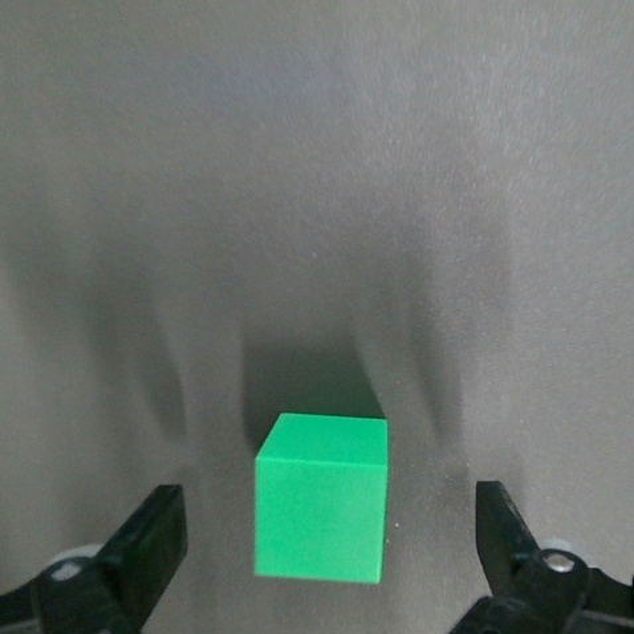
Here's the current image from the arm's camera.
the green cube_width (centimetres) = 3.5
